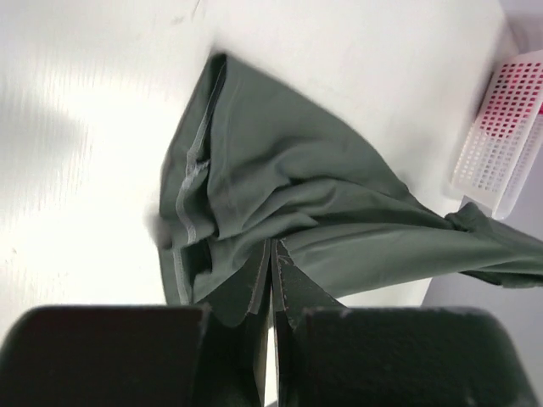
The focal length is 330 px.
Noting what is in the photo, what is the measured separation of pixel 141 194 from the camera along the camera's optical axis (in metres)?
0.24

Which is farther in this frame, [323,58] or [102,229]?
[323,58]

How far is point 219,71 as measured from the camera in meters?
0.26

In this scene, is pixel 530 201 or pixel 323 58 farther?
pixel 530 201

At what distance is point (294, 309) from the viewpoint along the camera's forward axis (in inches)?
2.90

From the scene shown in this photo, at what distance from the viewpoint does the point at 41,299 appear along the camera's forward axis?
220 millimetres

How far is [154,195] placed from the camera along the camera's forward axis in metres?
0.25

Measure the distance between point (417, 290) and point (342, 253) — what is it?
52.5cm

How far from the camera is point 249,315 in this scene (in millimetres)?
69

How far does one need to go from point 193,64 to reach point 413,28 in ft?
1.06

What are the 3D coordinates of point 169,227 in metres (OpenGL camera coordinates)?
(-0.083, -0.015, -0.265)

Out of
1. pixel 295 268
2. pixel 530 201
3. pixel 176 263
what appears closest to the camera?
pixel 295 268

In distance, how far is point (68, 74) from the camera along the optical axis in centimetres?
19.1

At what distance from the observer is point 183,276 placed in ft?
0.94

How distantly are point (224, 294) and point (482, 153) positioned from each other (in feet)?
2.46

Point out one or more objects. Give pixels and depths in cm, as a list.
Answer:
- grey shirt [297, 195]: 34.2 cm
- basket [501, 127]: 64.8 cm

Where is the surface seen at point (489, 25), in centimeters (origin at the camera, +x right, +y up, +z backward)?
(38.8, 32.7, -58.9)

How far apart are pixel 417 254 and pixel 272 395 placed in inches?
11.45
